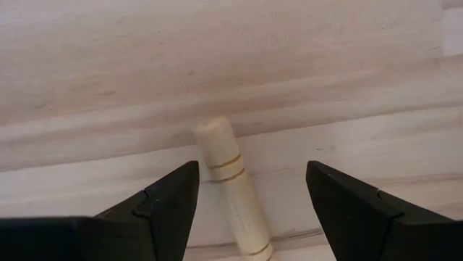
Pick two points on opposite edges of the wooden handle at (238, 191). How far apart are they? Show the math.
Physical size ≈ 1.6 cm
Opposite edges: (222, 197), (252, 186)
Apparent size = sqrt((252 - 222)^2 + (197 - 186)^2) = 32 px
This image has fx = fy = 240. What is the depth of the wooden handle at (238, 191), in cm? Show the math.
Depth = focal length * physical size / apparent size = 240 * 1.6 / 32 = 12.0 cm
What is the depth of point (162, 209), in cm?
6.6
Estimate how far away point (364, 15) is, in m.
0.109
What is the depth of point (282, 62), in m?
0.112
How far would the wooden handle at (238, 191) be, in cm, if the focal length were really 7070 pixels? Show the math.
Depth = focal length * physical size / apparent size = 7070 * 1.6 / 32 = 353.5 cm
